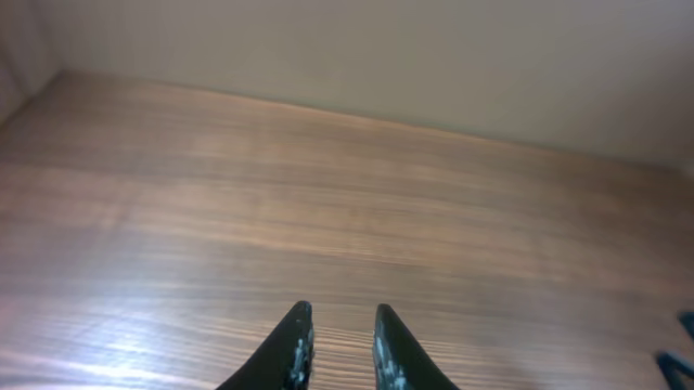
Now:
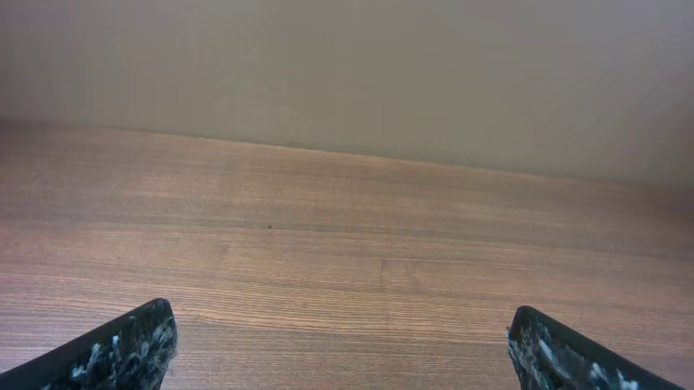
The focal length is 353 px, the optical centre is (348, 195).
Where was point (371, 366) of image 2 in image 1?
[336, 272]
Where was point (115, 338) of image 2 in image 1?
on the gripper
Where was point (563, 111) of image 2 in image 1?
[509, 94]
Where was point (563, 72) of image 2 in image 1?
[512, 67]
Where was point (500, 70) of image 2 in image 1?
[462, 63]
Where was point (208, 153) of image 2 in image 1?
[237, 113]
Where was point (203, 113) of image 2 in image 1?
[231, 77]
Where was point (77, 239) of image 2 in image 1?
[172, 190]
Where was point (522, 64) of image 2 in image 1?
[480, 59]
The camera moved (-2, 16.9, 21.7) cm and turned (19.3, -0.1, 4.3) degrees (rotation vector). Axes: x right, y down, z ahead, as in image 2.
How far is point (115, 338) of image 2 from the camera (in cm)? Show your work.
In image 1: it moves with the camera, so can't triangulate
Depth by eye ≈ 7.1 cm
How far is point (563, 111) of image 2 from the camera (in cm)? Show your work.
In image 1: (509, 94)
Lens distortion: small
With the camera's turn undone = (509, 94) rotated by (-19.3, 0.1, -4.3) degrees = (500, 204)
Parallax in y = 204 - 111 = 93 px
Pixels from centre = 204 - 195 = 9 px
Depth = (focal length × move down - pixels from centre × move ahead) / parallax = (353 × 16.9 - 9 × 21.7) / 93 = (5965.7 - 195.3) / 93 = 5770.4 / 93 = 62.0 cm
